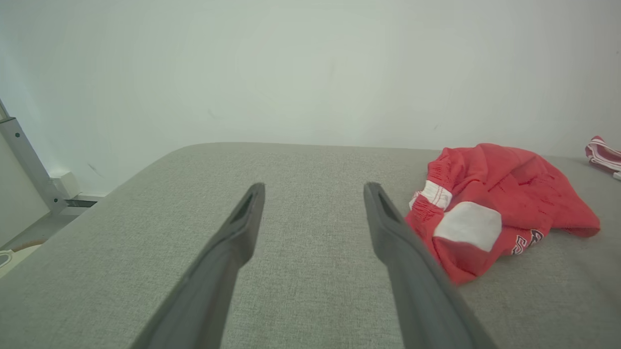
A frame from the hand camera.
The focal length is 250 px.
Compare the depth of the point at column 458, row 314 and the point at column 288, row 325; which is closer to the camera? point at column 458, row 314
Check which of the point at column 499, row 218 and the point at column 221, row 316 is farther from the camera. point at column 499, row 218
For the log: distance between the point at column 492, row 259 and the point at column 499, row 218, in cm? 3.8
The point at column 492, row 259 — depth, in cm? 20.6
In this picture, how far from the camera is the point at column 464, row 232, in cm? 20.0
